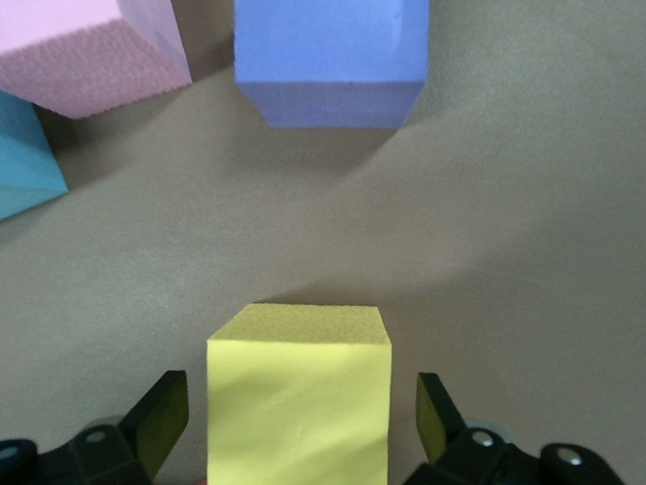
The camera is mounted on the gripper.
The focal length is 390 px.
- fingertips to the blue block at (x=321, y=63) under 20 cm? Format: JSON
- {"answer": true}
